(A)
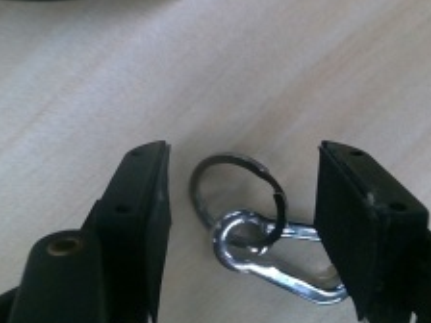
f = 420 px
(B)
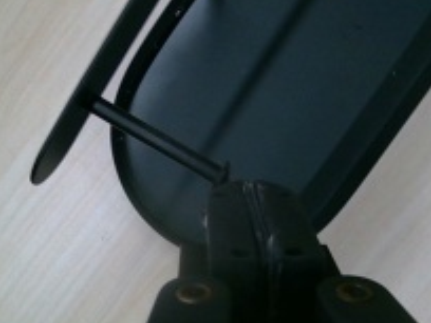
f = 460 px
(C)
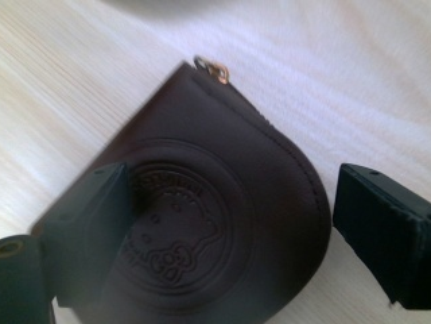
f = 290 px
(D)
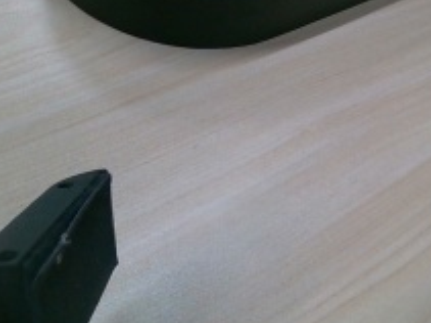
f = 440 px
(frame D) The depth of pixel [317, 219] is 165 millimeters.
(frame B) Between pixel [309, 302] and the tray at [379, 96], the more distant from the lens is the tray at [379, 96].
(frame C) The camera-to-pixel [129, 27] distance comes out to 133 millimeters.
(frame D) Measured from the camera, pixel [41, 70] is 180 millimeters away.
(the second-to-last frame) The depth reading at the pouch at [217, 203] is 100 millimeters.
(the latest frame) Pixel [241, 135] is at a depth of 180 millimeters.
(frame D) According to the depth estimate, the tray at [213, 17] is 186 millimeters from the camera.
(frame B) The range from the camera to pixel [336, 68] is 299 millimeters.
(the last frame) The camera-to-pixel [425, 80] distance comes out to 216 millimeters.
